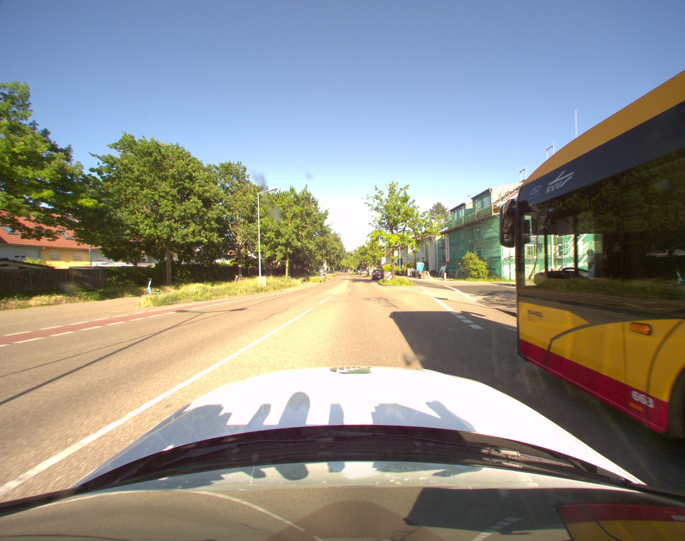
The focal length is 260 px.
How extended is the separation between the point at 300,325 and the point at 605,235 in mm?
6352

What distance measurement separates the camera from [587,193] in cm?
258

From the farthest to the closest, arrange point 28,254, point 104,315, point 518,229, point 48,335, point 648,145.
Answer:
point 28,254, point 104,315, point 48,335, point 518,229, point 648,145

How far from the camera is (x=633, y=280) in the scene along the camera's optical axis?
2.22 m

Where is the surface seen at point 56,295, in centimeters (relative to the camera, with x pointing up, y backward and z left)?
(-148, -1426, 1618)

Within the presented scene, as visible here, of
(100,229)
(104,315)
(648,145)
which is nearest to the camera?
(648,145)

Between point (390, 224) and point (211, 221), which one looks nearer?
point (211, 221)

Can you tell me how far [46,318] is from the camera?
1082 centimetres

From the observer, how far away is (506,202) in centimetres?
377

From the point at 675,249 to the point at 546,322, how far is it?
1.30 m

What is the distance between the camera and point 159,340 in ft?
20.4

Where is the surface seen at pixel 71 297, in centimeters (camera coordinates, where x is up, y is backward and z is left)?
(-165, -1486, 1598)

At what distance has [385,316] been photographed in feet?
27.3

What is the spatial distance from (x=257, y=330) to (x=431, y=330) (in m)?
4.55

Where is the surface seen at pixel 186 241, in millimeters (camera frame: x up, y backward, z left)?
(2238, -21232, 13282)

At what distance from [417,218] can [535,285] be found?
2258 centimetres

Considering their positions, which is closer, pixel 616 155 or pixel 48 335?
pixel 616 155

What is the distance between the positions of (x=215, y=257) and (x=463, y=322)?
28.2 meters

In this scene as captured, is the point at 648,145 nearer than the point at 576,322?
Yes

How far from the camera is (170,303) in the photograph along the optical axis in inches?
576

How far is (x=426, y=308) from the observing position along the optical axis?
9.85 m

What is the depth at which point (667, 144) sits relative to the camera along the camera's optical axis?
188cm

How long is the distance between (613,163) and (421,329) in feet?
16.1
